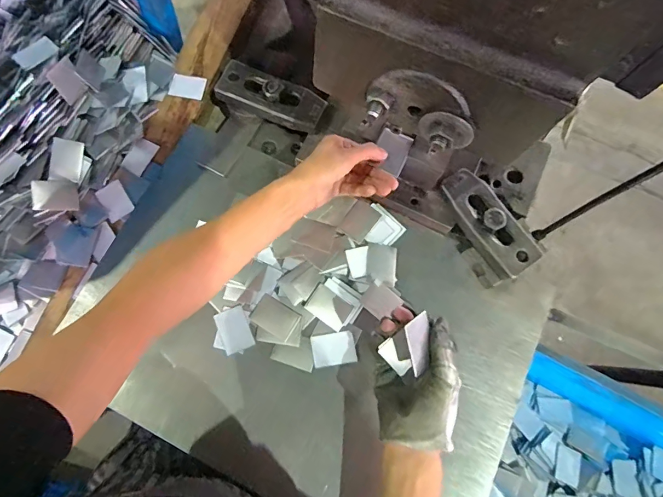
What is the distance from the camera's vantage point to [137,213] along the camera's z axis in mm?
485

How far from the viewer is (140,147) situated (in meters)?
0.504

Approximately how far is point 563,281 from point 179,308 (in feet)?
4.472

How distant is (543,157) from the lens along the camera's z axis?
55.1cm

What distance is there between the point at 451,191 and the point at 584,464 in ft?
1.472

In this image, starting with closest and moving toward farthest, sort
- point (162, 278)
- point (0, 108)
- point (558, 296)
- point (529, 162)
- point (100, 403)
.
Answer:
point (100, 403) < point (162, 278) < point (0, 108) < point (529, 162) < point (558, 296)

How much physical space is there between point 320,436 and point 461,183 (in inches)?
12.75

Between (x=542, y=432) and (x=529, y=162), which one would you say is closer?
(x=529, y=162)

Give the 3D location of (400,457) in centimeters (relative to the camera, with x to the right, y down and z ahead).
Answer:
(5.6, 17.4, 34.3)

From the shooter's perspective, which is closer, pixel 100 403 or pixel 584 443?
pixel 100 403

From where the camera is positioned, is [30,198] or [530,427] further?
[530,427]

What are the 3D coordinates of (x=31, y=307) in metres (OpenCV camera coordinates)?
(-0.378, 0.075, 0.472)

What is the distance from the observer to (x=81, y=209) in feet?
1.579

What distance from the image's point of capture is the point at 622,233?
1506 millimetres

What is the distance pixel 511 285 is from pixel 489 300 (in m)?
0.031

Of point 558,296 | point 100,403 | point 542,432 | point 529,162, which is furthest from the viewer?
point 558,296

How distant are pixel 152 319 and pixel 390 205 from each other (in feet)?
1.002

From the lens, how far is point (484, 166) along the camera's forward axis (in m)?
0.547

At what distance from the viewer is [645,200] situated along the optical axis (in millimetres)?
1421

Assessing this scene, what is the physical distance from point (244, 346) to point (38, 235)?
29.4 cm

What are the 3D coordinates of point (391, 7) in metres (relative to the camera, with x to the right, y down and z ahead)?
(0.035, -0.143, 0.243)

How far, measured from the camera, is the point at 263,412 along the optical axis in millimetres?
431

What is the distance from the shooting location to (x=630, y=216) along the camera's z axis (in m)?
1.463
